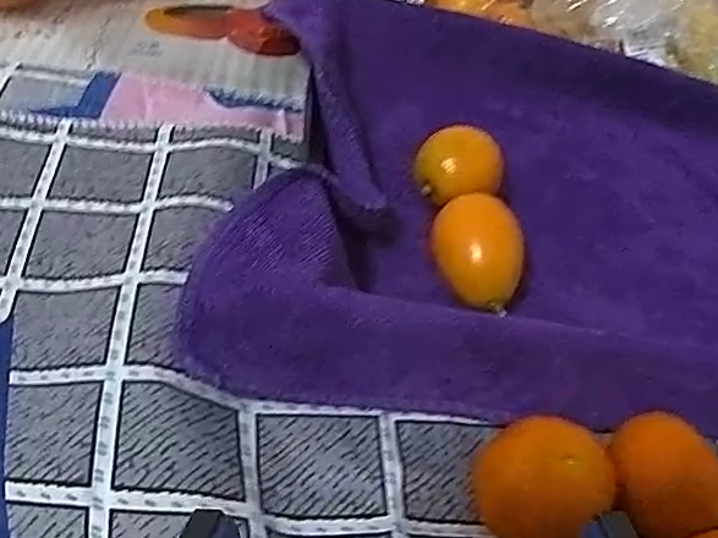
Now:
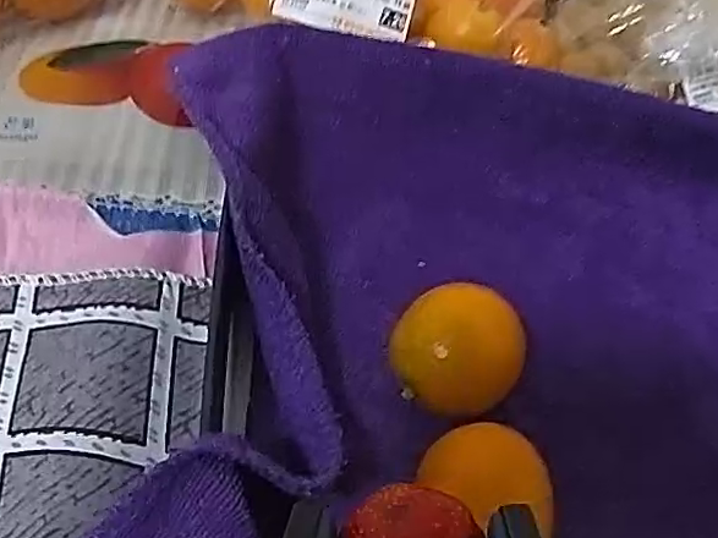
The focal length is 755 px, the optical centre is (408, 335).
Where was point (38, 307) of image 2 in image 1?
[173, 140]
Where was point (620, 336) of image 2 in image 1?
[574, 192]
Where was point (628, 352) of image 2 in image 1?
[579, 201]
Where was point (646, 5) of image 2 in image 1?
out of view
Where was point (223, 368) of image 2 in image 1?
[312, 151]
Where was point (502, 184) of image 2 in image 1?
[489, 101]
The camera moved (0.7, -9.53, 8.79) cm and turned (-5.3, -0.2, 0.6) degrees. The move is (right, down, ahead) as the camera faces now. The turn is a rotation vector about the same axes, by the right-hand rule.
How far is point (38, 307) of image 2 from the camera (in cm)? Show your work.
Match in image 1: (173, 140)
Lens distortion: too large to triangulate
Estimated depth ~ 18.8 cm
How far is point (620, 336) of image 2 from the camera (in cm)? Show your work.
Match in image 1: (574, 192)
Lens distortion: small
With the camera's turn undone = (574, 192) rotated by (5.3, 0.2, -0.6) degrees = (579, 116)
Parallax in y = 116 - 336 = -220 px
Pixels from centre = 116 - 335 = -219 px
Depth = (focal length * move down - pixels from centre * move ahead) / parallax = (755 * (-9.53) - (-219) * 8.79) / (-220) = (-7195.15 - (-1925.01)) / (-220) = -5270.14 / (-220) = 24.0 cm
